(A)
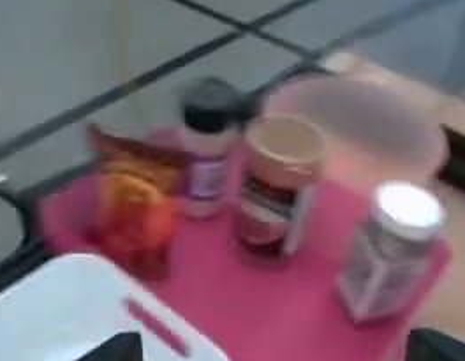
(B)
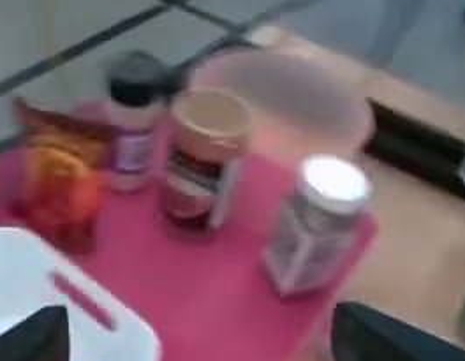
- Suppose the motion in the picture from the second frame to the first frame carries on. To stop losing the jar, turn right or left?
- right
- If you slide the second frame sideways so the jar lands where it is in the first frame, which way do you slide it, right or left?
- right
